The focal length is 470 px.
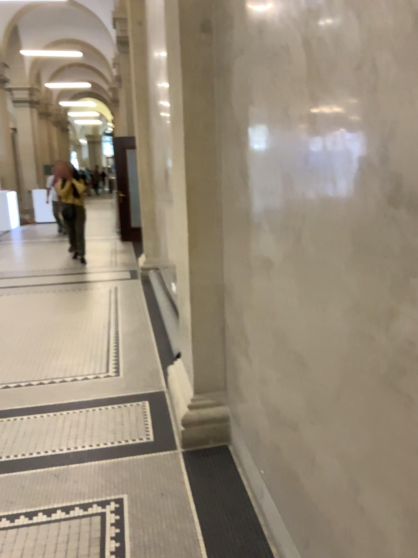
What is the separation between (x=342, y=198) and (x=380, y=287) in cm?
26

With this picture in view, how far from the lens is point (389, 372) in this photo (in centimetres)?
96

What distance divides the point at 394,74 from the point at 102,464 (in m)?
2.29

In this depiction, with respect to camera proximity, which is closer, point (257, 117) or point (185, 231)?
point (257, 117)

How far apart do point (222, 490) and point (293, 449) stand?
2.68 ft

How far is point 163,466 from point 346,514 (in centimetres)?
139

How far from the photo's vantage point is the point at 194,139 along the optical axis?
7.66ft

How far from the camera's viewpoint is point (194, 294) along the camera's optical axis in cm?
250

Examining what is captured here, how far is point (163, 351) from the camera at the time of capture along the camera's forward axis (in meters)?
4.01

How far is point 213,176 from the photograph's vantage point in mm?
2408

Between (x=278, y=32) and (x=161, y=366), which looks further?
(x=161, y=366)

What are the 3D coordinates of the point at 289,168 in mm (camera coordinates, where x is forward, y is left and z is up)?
(1435, -244, 336)

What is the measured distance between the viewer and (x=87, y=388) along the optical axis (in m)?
3.34

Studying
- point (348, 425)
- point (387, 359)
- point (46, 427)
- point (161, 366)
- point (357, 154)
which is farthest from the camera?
point (161, 366)

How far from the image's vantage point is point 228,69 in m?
2.07

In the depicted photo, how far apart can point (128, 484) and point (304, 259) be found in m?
1.57

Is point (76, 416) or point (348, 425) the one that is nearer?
point (348, 425)

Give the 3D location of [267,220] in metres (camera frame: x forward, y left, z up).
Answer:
(1.67, -0.21, 0.20)

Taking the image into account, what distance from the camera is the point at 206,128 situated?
92.0 inches

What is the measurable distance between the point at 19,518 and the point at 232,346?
48.6 inches

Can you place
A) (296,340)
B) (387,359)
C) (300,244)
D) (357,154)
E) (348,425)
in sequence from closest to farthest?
(387,359) < (357,154) < (348,425) < (300,244) < (296,340)

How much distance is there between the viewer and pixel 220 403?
8.76 ft

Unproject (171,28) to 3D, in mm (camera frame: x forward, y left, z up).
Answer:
(2230, 181, 1186)
